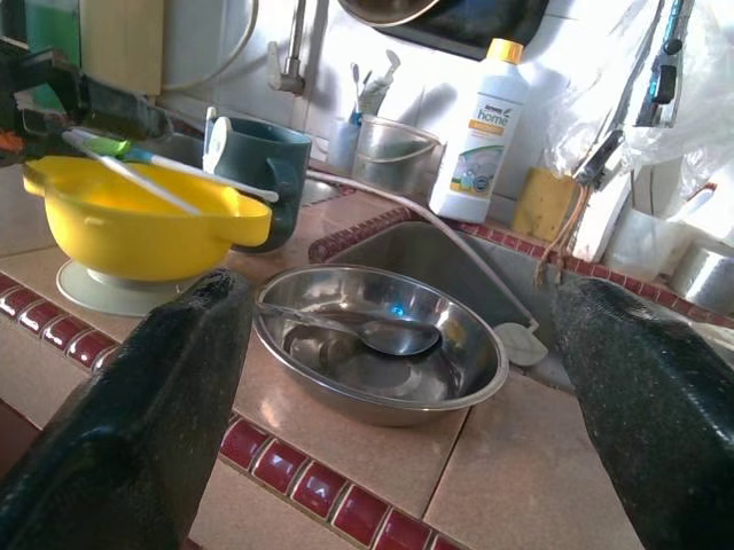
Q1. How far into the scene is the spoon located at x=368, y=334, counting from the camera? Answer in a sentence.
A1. In this image, the depth of the spoon located at x=368, y=334 is roughly 11.9 inches.

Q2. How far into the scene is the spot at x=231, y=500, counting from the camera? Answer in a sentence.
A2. In this image, the depth of the spot at x=231, y=500 is roughly 8.4 inches.

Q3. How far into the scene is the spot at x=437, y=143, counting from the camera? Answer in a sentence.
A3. In this image, the depth of the spot at x=437, y=143 is roughly 25.0 inches.

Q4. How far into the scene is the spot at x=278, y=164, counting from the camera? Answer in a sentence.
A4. In this image, the depth of the spot at x=278, y=164 is roughly 12.9 inches.

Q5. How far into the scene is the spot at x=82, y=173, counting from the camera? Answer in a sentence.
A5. In this image, the depth of the spot at x=82, y=173 is roughly 11.0 inches.

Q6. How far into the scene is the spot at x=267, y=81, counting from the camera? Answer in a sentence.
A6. In this image, the depth of the spot at x=267, y=81 is roughly 32.0 inches.

